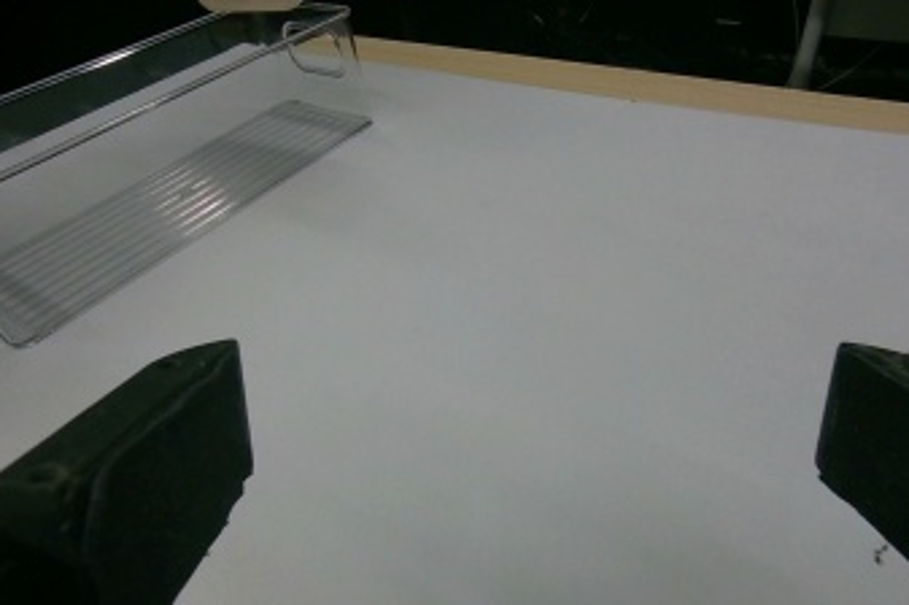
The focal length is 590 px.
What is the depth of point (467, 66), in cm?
50.0
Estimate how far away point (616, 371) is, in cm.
22.0
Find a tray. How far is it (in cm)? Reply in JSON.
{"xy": [133, 179], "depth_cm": 37.4}
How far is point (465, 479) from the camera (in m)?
0.194
